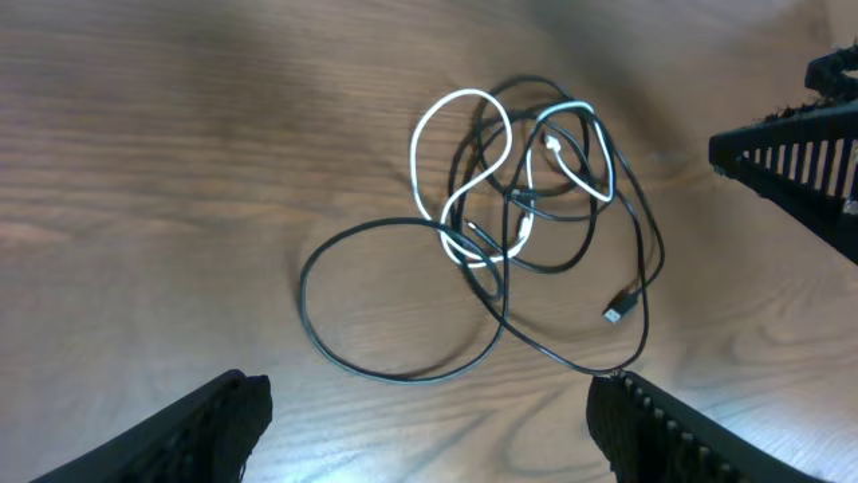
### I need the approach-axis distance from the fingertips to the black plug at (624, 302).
12.1 in

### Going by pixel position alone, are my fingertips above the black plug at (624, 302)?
no

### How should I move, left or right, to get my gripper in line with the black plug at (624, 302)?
right

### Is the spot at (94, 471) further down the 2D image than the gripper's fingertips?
yes

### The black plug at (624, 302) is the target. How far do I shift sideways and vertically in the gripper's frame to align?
right 7.8 in, down 7.2 in

